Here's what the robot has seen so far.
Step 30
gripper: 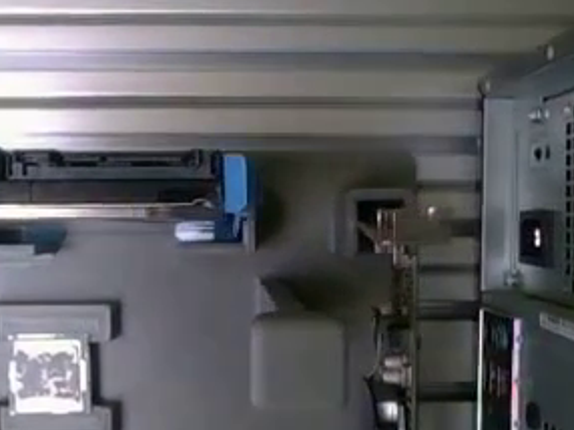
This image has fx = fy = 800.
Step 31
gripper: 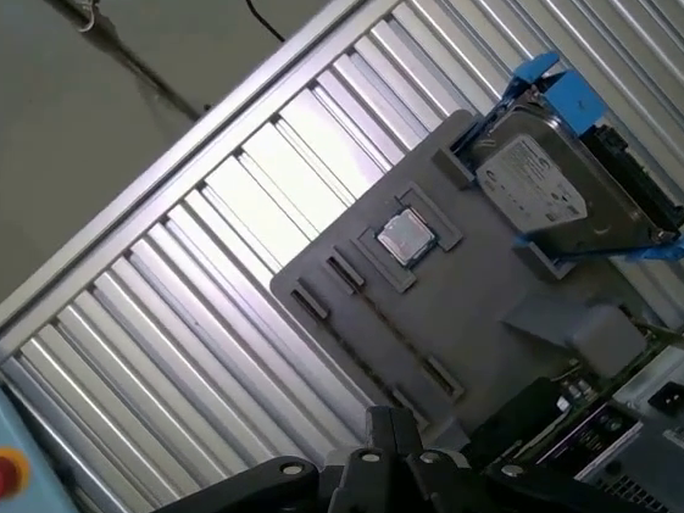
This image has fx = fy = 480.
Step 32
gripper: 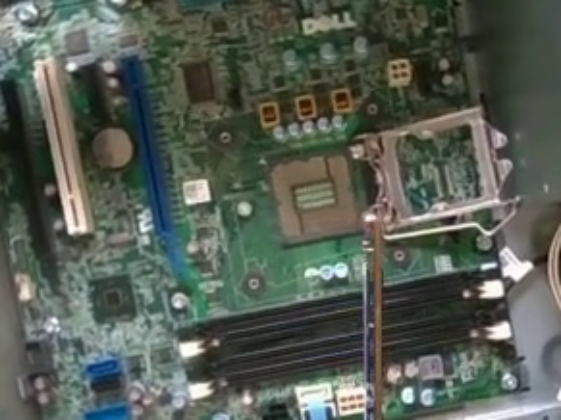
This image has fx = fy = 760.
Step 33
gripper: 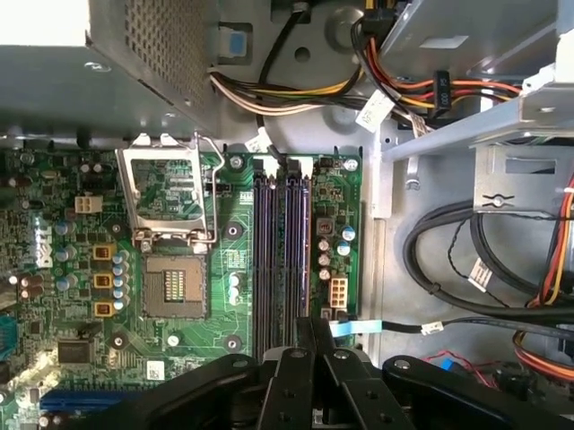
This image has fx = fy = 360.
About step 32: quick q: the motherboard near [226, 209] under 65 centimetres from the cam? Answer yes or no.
yes
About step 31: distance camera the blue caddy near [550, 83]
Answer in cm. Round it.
22 centimetres
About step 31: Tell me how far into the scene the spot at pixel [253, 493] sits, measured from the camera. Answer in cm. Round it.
10 centimetres
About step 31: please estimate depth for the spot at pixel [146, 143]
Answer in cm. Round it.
110 centimetres
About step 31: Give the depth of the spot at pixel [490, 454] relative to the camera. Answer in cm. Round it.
30 centimetres
